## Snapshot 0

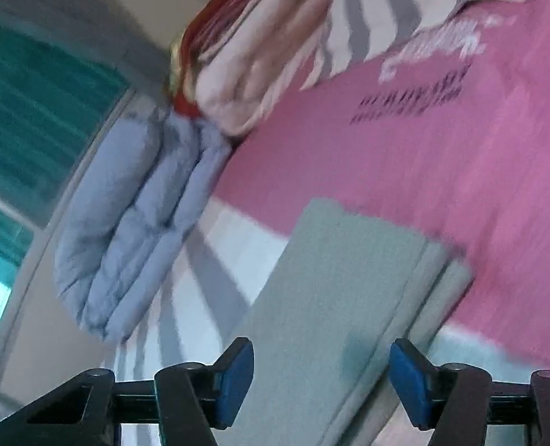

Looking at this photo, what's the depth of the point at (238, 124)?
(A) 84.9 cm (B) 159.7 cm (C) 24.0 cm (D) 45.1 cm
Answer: A
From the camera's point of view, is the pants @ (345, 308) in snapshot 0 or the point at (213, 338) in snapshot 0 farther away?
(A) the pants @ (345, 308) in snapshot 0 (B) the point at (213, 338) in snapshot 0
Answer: B
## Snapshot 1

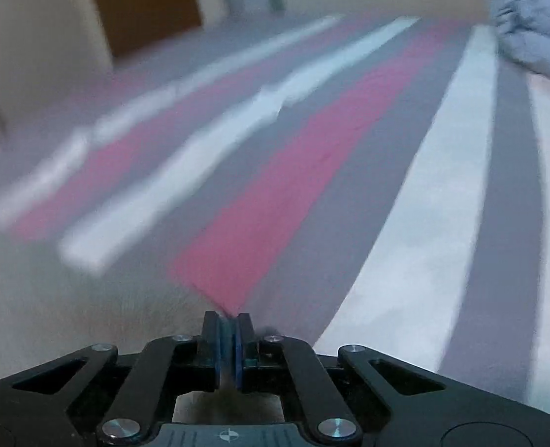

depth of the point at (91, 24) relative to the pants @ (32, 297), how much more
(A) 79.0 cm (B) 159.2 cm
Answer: B
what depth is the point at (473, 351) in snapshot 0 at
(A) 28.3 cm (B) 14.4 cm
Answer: B
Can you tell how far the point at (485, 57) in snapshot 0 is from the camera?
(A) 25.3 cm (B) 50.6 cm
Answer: A
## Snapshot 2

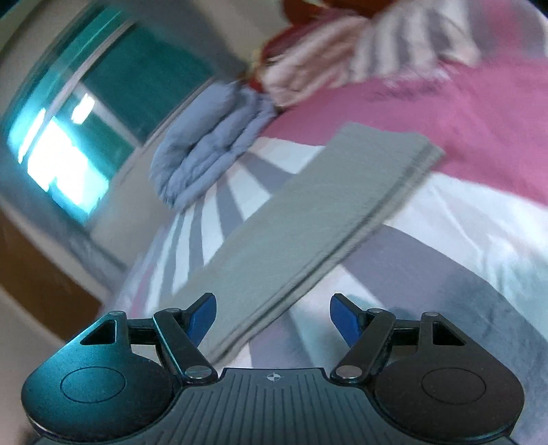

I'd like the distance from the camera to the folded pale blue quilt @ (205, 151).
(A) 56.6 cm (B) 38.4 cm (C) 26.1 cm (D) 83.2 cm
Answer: D
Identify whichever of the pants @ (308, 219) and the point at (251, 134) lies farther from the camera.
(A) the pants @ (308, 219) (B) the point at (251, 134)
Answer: B
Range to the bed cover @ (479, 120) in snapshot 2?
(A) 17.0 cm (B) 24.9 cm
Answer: A
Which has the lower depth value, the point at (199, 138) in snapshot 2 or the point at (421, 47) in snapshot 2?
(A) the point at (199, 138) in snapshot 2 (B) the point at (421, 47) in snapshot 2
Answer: B
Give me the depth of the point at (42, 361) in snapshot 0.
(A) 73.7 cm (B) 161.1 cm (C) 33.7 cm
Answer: B
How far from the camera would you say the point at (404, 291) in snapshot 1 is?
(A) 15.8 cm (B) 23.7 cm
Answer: A
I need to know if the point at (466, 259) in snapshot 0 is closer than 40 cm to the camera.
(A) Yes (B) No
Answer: A
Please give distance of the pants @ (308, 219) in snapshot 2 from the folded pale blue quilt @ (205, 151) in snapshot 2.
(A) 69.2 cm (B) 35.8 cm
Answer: A
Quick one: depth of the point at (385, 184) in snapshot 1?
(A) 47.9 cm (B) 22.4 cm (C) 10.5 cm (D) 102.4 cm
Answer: B
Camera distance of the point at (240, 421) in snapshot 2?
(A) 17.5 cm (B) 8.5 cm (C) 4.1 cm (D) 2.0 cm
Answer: C
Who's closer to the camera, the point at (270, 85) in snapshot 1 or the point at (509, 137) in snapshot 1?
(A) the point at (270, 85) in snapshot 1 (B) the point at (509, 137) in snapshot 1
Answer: B
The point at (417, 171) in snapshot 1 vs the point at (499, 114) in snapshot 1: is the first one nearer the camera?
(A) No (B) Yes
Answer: B
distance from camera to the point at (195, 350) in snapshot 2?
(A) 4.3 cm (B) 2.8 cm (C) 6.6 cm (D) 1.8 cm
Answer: C
